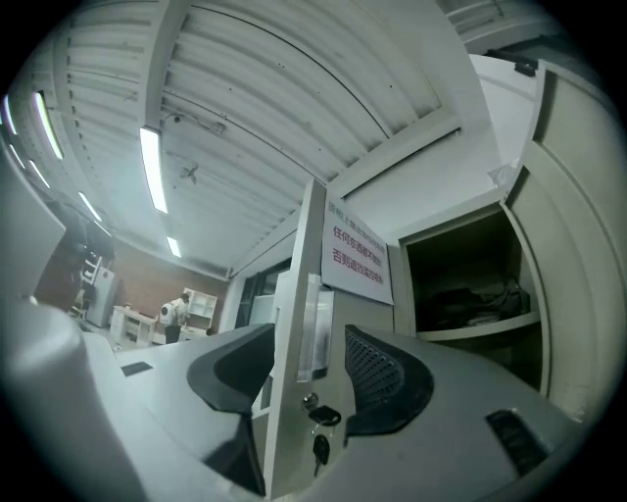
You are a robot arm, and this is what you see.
Question: Between the spot at [364, 170] and the spot at [201, 285], which is further from where the shot was taken?
[A] the spot at [201, 285]
[B] the spot at [364, 170]
Answer: [A] the spot at [201, 285]

Question: what depth is the spot at [445, 241] at
[A] 988 millimeters
[B] 283 millimeters
[C] 529 millimeters
[D] 1845 millimeters
Answer: [B] 283 millimeters

Question: Does the gap between the lens and the spot at [174, 220] exceed 1000 millimeters?
[A] Yes
[B] No
Answer: [A] Yes

Question: I'd like to know which is nearer the camera: the spot at [227, 310] or the spot at [325, 149].
[A] the spot at [227, 310]
[B] the spot at [325, 149]
Answer: [B] the spot at [325, 149]

Question: The spot at [399, 280] to the spot at [445, 241], how far?
[A] 330 millimeters
[B] 1457 millimeters
[C] 694 millimeters
[D] 157 millimeters
Answer: [D] 157 millimeters

Question: how far away is the spot at [399, 280] from the camera in this shot
[A] 292 millimeters
[B] 429 millimeters
Answer: [A] 292 millimeters

